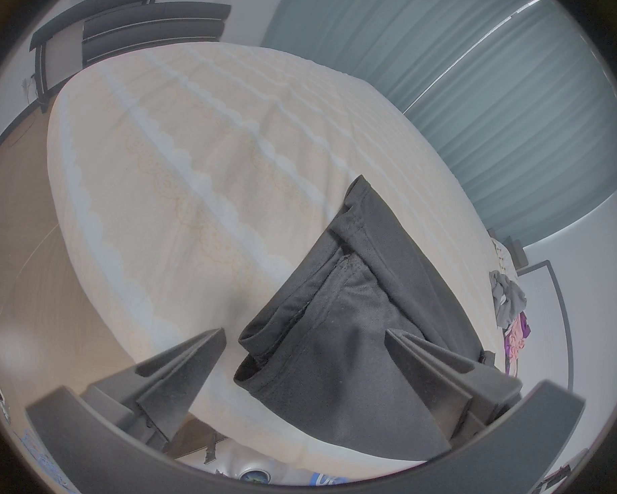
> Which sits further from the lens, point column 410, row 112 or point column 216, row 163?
It would be point column 410, row 112.
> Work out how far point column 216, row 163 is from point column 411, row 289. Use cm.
Looks like 21.9 cm.
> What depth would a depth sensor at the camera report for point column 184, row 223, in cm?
The camera is 9.1 cm from point column 184, row 223.
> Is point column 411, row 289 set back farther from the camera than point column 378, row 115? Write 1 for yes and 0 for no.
0
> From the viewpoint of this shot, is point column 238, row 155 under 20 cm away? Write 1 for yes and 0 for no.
1
